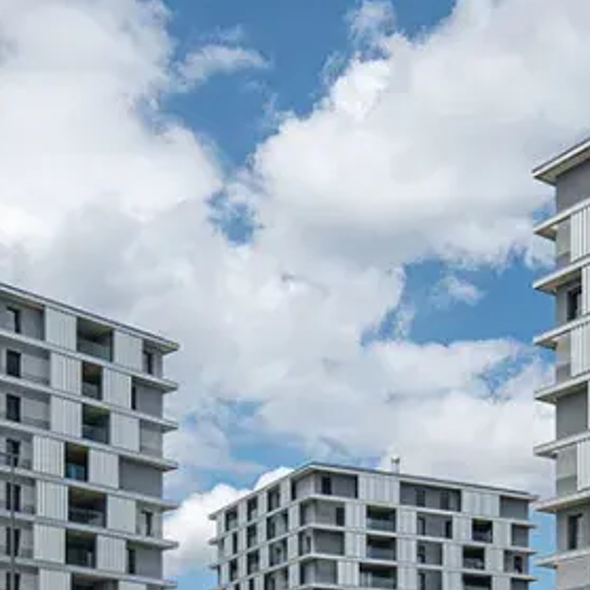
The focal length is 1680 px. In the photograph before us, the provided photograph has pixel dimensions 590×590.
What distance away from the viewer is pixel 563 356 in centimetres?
7088

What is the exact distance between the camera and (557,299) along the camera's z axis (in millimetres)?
72191

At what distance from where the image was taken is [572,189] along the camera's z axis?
72248mm

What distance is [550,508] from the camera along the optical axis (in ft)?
228

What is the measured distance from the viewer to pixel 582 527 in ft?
226

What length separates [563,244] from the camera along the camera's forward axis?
71417mm

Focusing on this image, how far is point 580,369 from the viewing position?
68913 mm

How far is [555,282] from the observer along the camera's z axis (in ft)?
233
